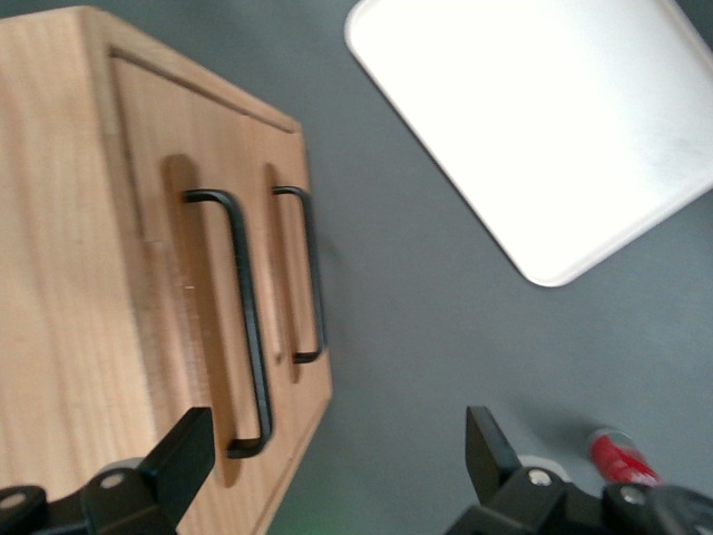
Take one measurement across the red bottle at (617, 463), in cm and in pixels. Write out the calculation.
Real size ~ 5.2 cm
Opposite edges: (602, 475), (638, 449)
Size in pixels = sqrt((638 - 602)**2 + (475 - 449)**2) = 44 px
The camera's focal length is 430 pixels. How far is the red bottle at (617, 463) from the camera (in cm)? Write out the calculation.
Distance from the camera = focal length * real size / size in pixels = 430 * 5.2 / 44 = 50.8 cm
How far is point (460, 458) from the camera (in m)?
0.552
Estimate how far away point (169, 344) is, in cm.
22.7
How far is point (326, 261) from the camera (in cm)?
53.4
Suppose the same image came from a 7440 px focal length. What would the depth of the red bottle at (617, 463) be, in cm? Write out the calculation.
Distance from the camera = focal length * real size / size in pixels = 7440 * 5.2 / 44 = 879.3 cm
